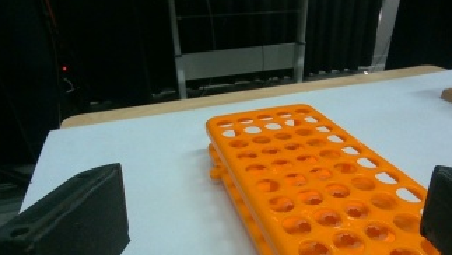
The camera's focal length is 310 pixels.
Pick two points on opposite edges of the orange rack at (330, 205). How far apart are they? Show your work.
Actual size ~ 12.9 cm
Edges: (256, 248), (410, 178)
Size in the image = sqrt((410 - 256)**2 + (248 - 178)**2) = 169 px
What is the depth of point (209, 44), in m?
1.975
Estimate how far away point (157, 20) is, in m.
1.989
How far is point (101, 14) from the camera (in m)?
1.524
